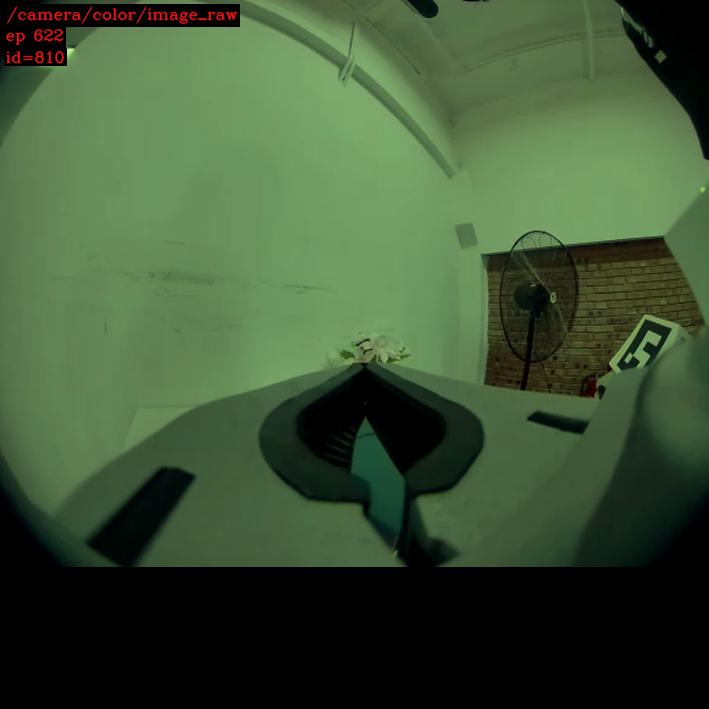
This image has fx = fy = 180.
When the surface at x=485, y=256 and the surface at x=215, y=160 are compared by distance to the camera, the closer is the surface at x=215, y=160.
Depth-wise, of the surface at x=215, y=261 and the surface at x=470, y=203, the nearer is the surface at x=215, y=261.
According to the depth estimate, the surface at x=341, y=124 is 0.587 m from the camera.
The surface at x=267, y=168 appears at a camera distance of 0.420 m.
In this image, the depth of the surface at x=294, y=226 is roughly 0.478 m.
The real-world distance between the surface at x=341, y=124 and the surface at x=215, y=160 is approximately 0.509 m.
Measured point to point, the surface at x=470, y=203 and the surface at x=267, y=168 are 1.538 m apart.
